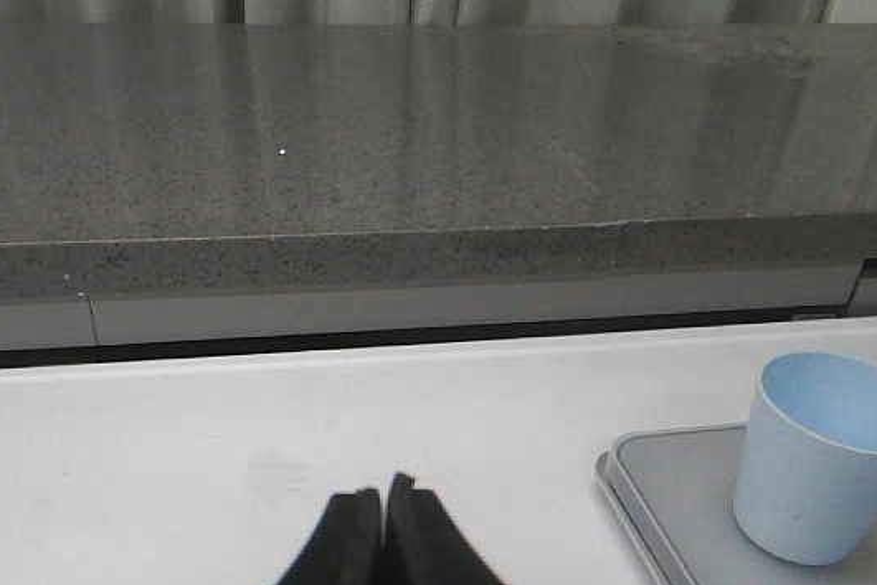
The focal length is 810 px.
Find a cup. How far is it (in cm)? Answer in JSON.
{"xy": [826, 443], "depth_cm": 33.8}
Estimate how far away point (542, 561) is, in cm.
44.0
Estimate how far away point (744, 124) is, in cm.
75.7
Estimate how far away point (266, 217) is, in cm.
56.6
